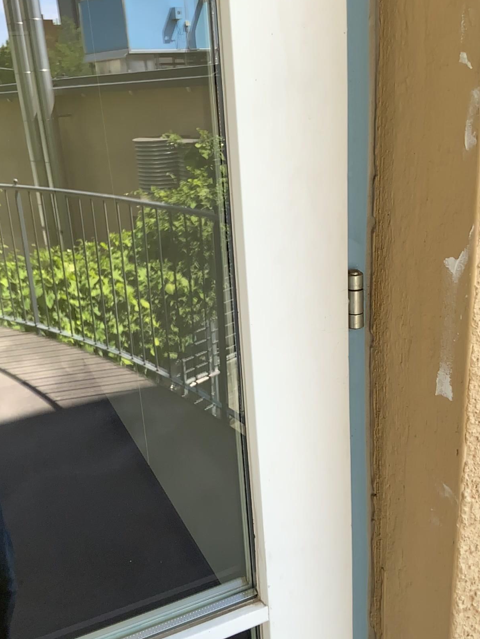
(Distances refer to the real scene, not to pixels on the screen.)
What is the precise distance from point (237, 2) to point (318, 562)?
67 cm

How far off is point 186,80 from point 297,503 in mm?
1122

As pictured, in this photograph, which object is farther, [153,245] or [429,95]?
[153,245]

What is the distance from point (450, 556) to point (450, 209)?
39cm

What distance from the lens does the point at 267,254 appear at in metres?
0.67

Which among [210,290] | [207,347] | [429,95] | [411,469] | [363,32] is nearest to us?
[429,95]

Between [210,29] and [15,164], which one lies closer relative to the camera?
[210,29]

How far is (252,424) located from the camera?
2.42 feet

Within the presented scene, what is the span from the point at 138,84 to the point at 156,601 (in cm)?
138

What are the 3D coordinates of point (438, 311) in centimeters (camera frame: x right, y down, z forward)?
(20, -1, 66)

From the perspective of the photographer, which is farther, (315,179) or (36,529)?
(36,529)

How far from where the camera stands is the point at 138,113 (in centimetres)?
186

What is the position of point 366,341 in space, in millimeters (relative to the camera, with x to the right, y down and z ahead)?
(154, 27, 788)

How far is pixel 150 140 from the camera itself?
182cm

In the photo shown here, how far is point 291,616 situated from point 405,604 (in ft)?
0.48

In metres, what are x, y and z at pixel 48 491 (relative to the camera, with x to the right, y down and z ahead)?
(-0.79, 0.71, 2.67)

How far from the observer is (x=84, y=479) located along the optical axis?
8.88 ft

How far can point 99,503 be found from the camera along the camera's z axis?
2548 mm

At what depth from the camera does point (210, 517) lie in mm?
2105

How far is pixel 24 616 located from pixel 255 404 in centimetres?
169

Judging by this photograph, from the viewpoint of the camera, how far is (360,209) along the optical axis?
29.0 inches

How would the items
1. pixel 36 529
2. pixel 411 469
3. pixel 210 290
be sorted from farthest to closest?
pixel 36 529, pixel 210 290, pixel 411 469

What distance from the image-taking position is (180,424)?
211 centimetres
